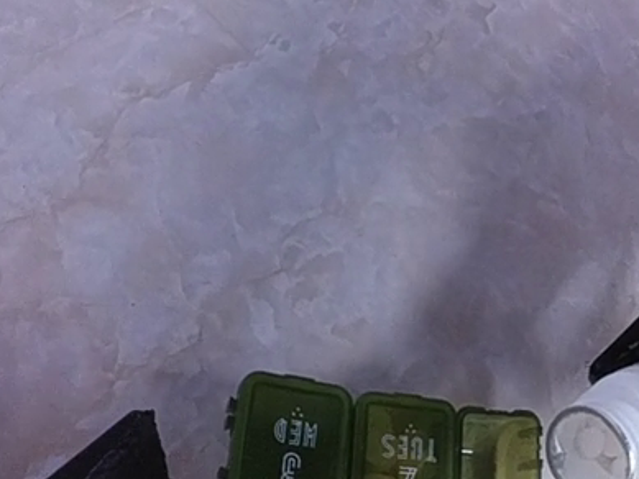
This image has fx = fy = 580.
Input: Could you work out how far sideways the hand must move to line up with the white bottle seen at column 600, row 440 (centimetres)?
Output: 4.2 cm to the right
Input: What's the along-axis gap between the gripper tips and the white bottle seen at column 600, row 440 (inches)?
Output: 0.4 in
